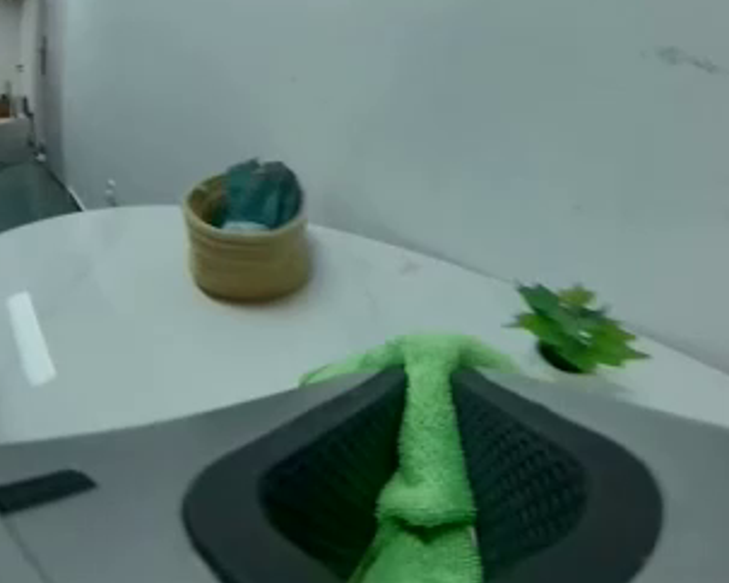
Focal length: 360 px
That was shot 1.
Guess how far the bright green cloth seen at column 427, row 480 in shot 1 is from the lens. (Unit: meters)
0.102 m
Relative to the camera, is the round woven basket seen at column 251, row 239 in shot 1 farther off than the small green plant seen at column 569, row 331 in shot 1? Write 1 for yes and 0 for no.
1
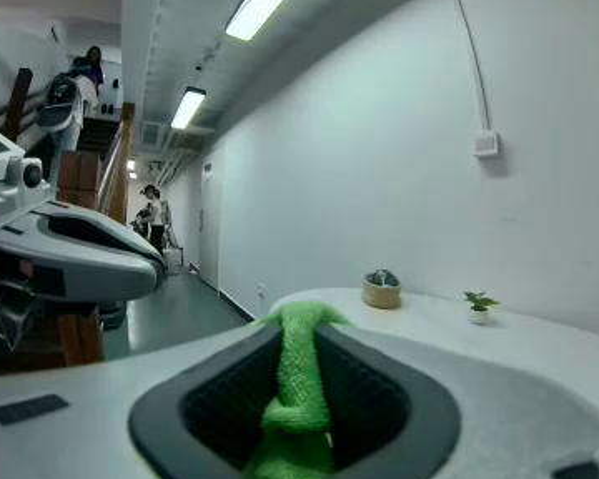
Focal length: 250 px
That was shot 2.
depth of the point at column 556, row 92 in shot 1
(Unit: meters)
0.324 m
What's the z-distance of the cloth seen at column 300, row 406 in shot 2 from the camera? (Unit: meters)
0.093 m
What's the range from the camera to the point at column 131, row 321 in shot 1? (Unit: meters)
0.337 m
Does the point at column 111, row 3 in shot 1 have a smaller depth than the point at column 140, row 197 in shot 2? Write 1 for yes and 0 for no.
1
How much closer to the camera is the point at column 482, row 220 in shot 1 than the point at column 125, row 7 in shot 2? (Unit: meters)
0.553 m
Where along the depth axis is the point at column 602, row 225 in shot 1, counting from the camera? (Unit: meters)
0.354 m
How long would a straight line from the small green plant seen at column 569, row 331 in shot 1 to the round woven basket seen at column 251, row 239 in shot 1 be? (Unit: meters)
0.286 m
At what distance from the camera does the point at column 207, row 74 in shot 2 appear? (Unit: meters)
2.290 m
